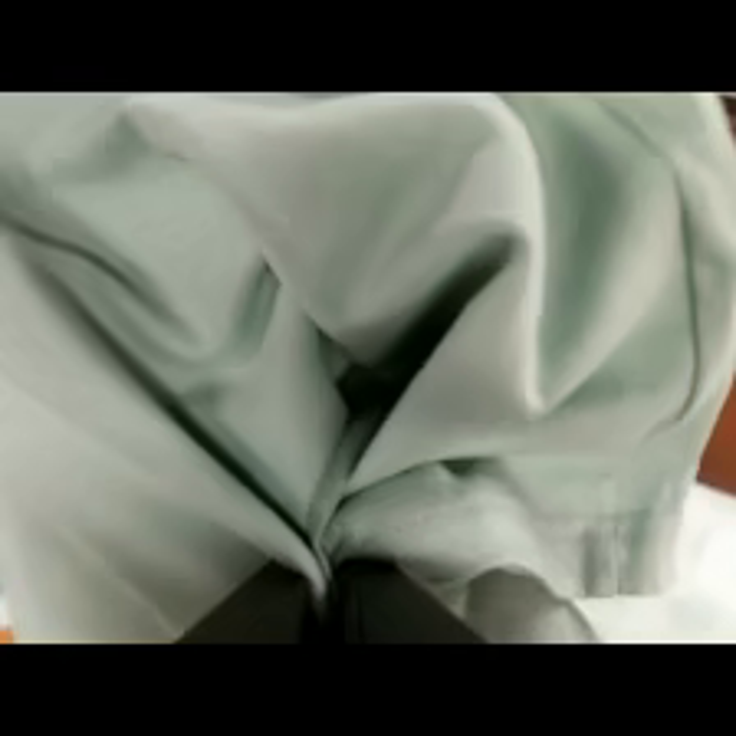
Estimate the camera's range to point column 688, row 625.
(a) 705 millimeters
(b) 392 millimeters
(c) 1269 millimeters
a
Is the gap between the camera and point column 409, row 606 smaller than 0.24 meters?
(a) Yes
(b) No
a
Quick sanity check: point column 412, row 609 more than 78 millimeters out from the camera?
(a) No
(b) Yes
b
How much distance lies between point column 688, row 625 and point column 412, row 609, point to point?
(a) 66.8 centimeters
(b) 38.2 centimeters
a
